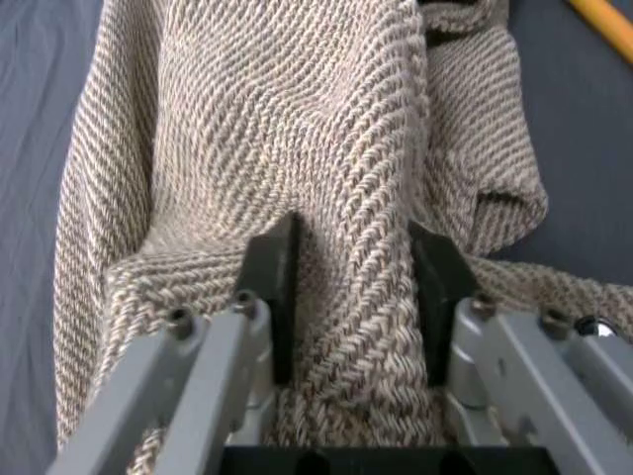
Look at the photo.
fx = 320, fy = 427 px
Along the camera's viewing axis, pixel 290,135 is 15.4 cm out.
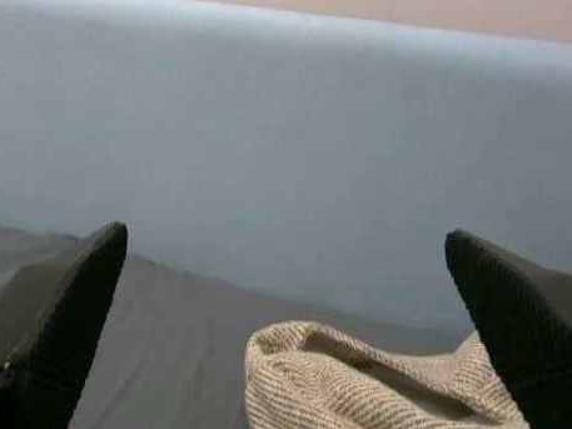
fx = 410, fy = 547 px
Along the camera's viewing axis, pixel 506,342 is 10.4 cm out.
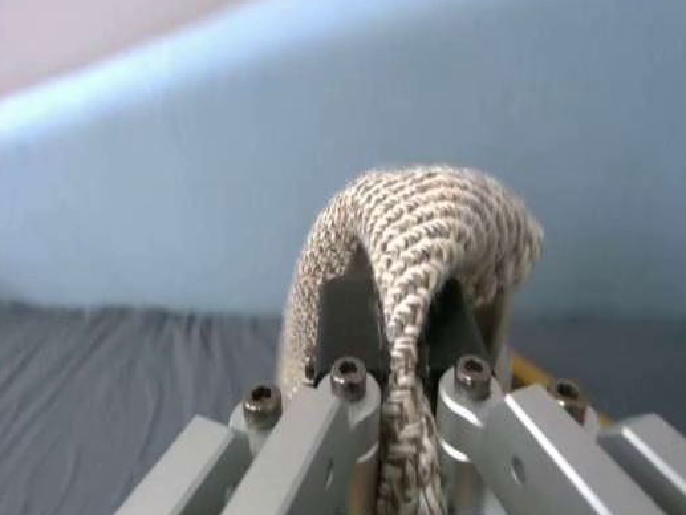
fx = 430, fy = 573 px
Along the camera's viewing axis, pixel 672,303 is 52.5 cm out.
